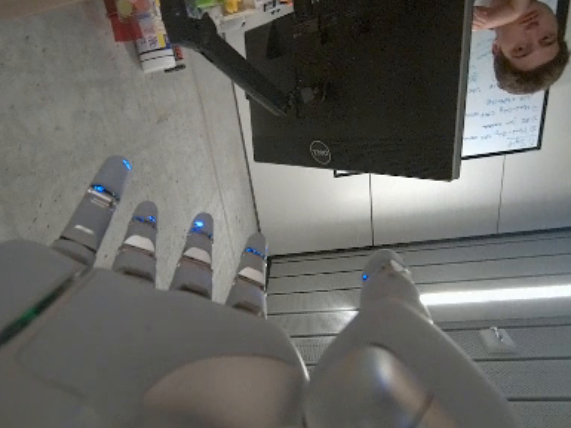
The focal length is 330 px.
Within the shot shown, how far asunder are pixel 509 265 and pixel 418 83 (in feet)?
8.915

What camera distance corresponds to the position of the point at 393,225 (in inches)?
129.51

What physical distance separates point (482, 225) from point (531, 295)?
1.054 m

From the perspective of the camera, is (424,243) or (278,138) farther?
(424,243)

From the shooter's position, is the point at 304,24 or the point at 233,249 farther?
the point at 233,249

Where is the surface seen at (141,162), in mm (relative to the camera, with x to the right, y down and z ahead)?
(-471, -156, 1051)

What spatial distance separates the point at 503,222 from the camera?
3.228m

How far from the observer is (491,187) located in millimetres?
3089

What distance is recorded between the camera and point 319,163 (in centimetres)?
95.4

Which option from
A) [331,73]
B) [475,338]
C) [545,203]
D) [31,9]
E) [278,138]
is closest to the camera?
[31,9]

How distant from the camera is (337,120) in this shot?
2.841 ft

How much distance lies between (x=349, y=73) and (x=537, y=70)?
2.759 ft

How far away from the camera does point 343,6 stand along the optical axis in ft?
2.582

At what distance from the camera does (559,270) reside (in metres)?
2.694

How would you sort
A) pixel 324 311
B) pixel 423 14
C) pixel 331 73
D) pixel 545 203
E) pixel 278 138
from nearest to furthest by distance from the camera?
pixel 423 14, pixel 331 73, pixel 278 138, pixel 324 311, pixel 545 203

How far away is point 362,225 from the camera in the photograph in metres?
3.300

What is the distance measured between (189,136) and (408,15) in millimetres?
1135

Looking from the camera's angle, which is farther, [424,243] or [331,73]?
[424,243]

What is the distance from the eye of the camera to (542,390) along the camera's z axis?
1716 mm

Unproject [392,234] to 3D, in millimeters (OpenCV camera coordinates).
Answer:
(1045, 192, 3326)

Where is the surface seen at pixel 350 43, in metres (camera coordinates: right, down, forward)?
(0.151, -0.371, 0.793)

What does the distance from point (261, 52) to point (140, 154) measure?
0.488 m

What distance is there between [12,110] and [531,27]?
147.7 centimetres
